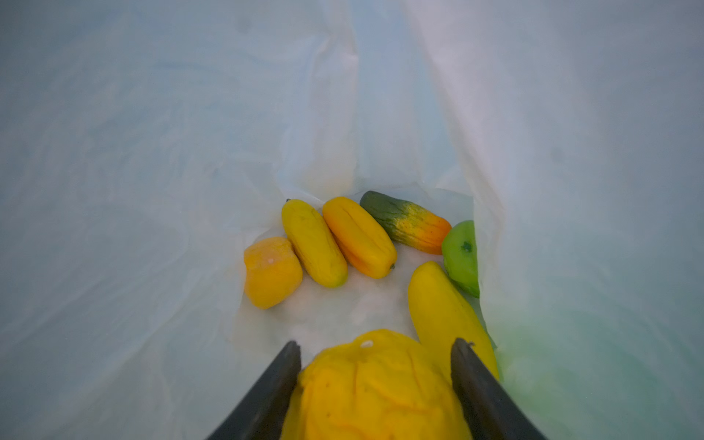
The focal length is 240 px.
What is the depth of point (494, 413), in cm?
6.2
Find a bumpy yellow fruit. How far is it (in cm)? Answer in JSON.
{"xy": [306, 230], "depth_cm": 28.5}
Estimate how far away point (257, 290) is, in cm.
24.3
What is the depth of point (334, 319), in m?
0.27
